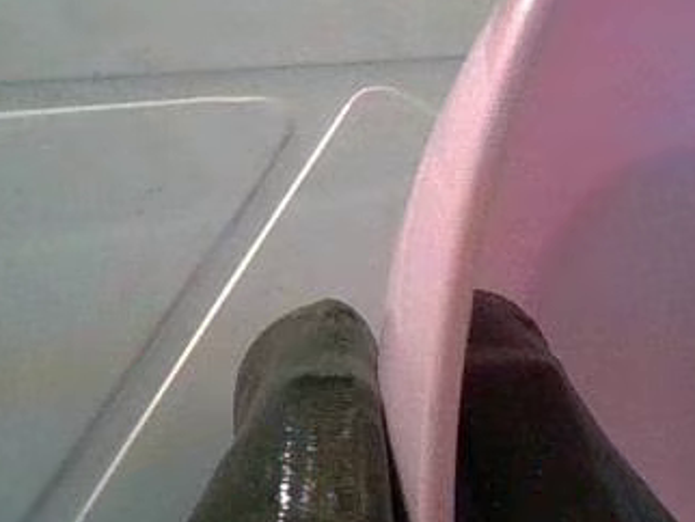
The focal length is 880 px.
- lens-to-point (290, 223) distance: 12.8 centimetres
- distance from camera to point (244, 33): 13.9 centimetres
- lens-to-point (352, 434) distance: 6.5 centimetres
- closer to camera (point (473, 497) vs point (629, 292)): Point (473, 497)
- measured depth of point (596, 225): 12.4 centimetres
